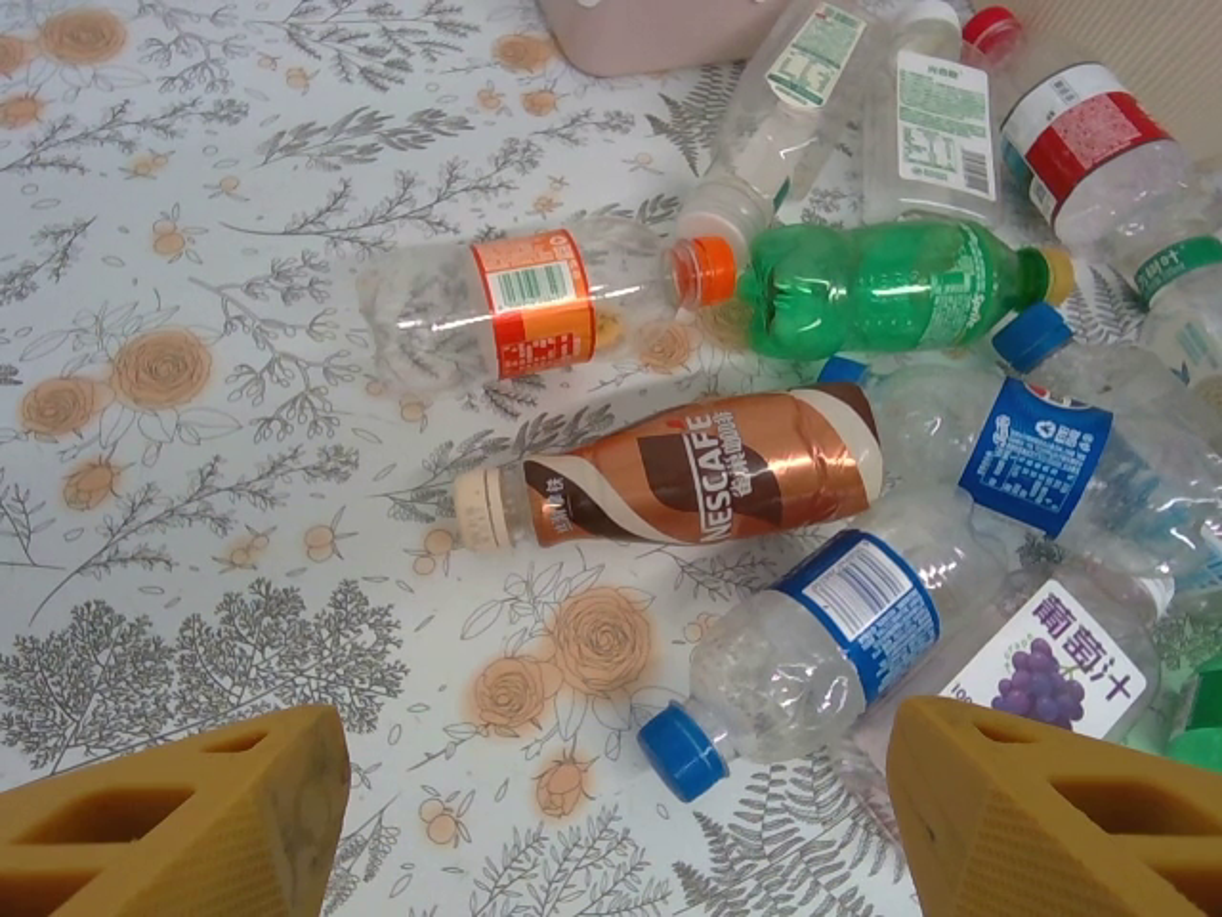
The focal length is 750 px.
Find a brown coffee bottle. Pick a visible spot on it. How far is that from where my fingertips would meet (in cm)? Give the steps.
Where the fingertips would meet: pixel (618, 738), depth ≈ 9.3 cm
Brown coffee bottle: pixel (707, 469), depth ≈ 27.8 cm
Ahead = object depth - fingertip depth = 27.8 - 9.3 = 18.5 cm
Right of the fingertips ≈ 3.7 cm
Down from the fingertips ≈ -3.1 cm
Total distance = sqrt(ahead^2 + right^2 + down^2) = sqrt(18.5^2 + 3.7^2 + (-3.1)^2) = 19.1 cm
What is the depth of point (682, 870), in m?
0.276
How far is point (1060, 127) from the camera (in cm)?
38.2
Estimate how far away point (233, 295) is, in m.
0.340
